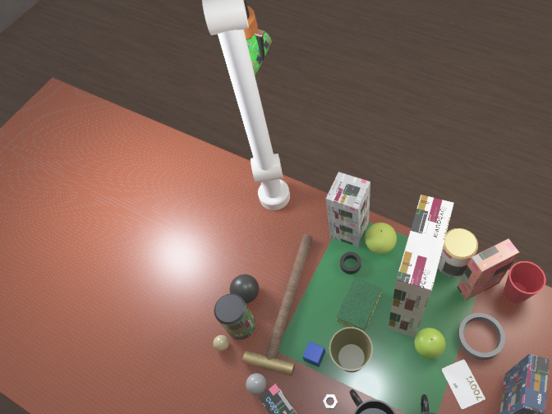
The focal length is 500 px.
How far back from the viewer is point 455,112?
7.217 ft

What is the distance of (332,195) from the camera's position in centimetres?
105.4

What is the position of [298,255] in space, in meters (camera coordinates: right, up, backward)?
(0.054, -0.115, -1.172)

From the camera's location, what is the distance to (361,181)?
1.061 meters

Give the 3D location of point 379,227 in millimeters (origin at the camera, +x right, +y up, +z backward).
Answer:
(239, -48, -1129)

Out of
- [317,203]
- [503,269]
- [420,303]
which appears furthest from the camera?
[317,203]

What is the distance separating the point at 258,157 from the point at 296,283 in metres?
0.300

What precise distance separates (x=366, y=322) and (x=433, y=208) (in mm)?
320

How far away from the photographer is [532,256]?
181.3 centimetres

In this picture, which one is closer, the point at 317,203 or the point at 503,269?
the point at 503,269

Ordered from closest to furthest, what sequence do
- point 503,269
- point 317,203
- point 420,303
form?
point 420,303, point 503,269, point 317,203

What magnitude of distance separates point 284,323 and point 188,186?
0.470 metres

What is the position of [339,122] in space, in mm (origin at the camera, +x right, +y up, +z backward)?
(291, 385, -2261)

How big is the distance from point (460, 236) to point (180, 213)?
0.696 m

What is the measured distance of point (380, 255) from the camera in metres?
1.166

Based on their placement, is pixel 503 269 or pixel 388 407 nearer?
pixel 388 407

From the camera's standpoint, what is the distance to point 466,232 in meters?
1.046

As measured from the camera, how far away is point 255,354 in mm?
1072

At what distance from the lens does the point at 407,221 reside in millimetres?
1963

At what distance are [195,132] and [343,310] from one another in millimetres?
1483

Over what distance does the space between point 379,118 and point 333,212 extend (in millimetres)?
1272

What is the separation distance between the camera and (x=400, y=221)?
1967mm
